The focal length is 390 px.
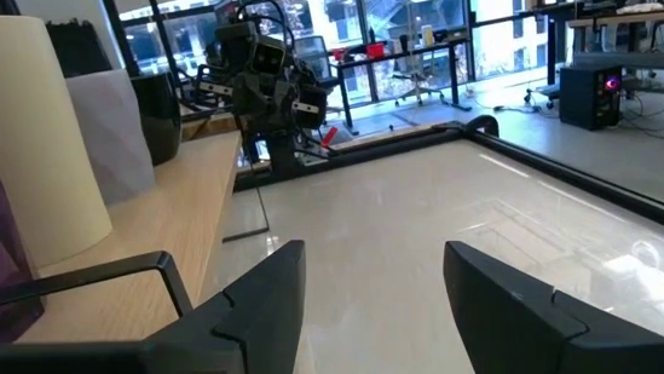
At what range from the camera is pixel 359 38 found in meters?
4.58

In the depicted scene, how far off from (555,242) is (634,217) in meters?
0.10

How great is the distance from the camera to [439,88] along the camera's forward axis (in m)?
4.78

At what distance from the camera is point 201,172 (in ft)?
1.20

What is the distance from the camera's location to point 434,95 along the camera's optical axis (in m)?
4.82

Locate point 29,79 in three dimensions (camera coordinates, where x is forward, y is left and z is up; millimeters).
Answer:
(211, 159, 56)

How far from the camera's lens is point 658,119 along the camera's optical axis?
10.062ft

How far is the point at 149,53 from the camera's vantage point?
168.79 inches

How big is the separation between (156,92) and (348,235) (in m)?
0.27

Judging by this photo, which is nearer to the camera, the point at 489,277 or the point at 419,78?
the point at 489,277

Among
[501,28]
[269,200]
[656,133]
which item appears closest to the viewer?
[269,200]

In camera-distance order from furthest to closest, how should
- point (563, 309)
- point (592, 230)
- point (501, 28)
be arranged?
point (501, 28), point (592, 230), point (563, 309)

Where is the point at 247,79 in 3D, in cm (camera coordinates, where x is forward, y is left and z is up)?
(53.9, 11.4, 14.6)

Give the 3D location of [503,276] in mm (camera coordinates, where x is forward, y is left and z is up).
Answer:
(78, -35, -18)

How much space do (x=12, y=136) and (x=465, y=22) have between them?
5.02 meters

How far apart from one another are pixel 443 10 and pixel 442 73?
2.314 ft

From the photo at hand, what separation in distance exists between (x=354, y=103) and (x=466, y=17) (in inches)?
63.67

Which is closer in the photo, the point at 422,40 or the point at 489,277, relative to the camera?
the point at 489,277

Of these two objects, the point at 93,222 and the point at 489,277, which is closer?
the point at 489,277

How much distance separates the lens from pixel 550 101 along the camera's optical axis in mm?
3997

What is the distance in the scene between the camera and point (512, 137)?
3.34m

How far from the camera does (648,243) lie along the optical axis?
1.222 feet

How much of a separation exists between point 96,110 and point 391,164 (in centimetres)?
50.7
